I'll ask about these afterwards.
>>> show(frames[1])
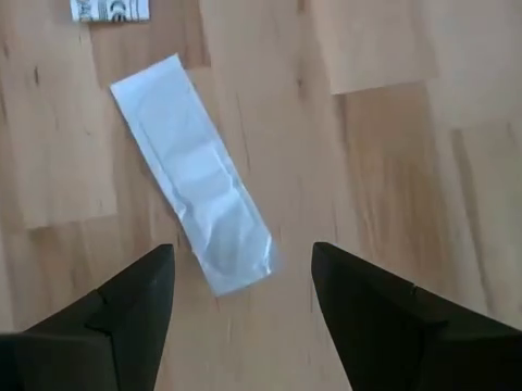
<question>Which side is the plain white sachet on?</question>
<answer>Left.</answer>
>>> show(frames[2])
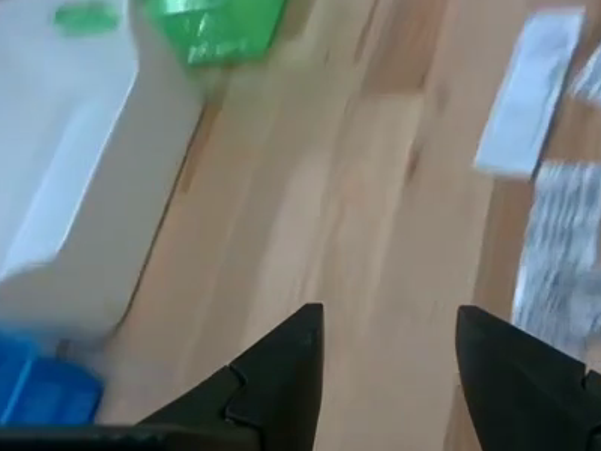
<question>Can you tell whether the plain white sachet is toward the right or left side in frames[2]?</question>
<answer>Right.</answer>
